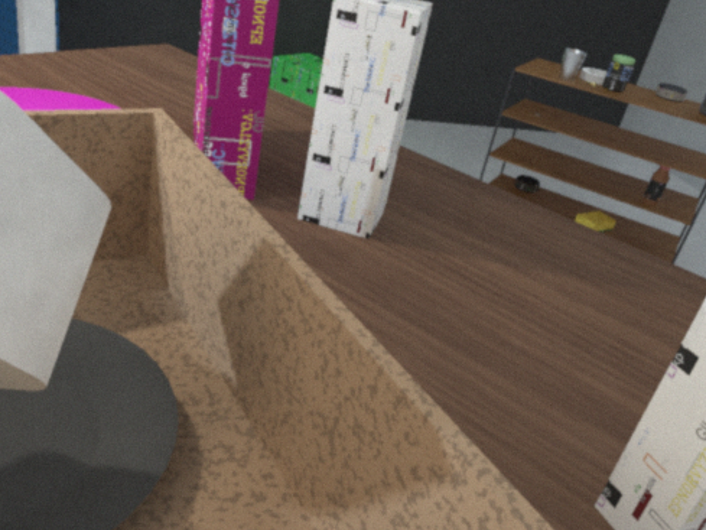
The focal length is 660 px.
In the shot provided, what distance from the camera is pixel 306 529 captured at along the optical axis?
33.1cm

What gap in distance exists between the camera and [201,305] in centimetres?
42.7

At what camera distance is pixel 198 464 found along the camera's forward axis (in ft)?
1.154

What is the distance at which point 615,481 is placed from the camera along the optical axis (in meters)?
0.372

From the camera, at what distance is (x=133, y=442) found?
0.341 m

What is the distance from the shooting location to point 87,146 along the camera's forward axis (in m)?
0.445

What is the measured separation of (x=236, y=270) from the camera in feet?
1.221

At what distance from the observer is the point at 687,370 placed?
0.328 meters

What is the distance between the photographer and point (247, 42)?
1.839 ft
